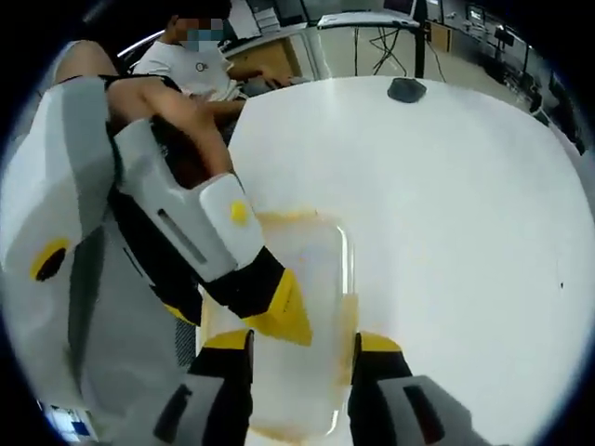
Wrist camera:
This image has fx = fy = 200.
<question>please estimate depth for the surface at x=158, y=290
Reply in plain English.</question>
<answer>The depth is 10.9 centimeters.</answer>
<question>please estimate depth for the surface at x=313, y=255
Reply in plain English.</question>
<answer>The depth is 21.3 centimeters.</answer>
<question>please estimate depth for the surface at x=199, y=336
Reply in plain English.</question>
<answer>The depth is 21.0 centimeters.</answer>
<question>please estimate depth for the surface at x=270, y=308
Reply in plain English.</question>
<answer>The depth is 8.3 centimeters.</answer>
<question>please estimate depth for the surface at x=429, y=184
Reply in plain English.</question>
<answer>The depth is 20.5 centimeters.</answer>
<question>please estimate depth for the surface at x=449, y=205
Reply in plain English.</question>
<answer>The depth is 18.9 centimeters.</answer>
